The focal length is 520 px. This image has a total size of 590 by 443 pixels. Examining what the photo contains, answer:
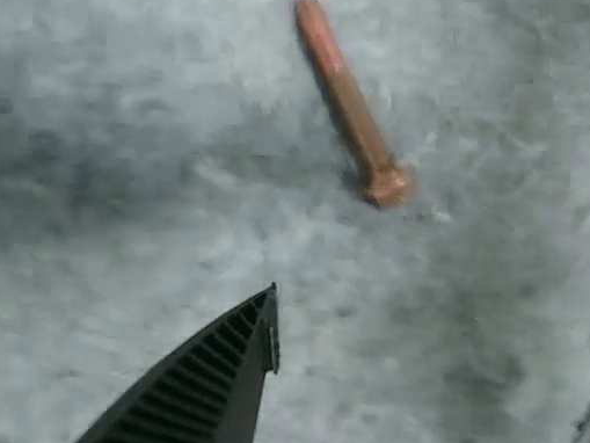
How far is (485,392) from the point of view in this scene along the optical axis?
0.611 feet

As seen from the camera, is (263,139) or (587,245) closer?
(263,139)

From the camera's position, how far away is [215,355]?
0.105 metres

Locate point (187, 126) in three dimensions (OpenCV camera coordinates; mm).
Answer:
(-35, -31, 173)

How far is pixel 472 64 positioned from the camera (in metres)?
0.195

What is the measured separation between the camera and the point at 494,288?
19.0 centimetres

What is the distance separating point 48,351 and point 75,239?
3.5 centimetres

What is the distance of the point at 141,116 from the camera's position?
17.1cm

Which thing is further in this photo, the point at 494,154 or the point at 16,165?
the point at 494,154

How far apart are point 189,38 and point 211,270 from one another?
77 millimetres

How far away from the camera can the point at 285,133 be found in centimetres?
18.0

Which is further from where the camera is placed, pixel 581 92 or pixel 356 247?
pixel 581 92

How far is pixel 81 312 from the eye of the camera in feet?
0.539

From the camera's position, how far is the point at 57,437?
161mm

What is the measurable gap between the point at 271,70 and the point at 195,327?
0.295ft

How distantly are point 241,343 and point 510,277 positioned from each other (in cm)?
12.2

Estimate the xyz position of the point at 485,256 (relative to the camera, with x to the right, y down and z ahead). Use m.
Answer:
(0.070, 0.013, 0.191)

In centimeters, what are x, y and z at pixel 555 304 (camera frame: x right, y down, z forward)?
(9.8, 3.1, 19.4)

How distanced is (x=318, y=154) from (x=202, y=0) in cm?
6.4

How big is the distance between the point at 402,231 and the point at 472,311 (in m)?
0.039

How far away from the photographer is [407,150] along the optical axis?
0.188m
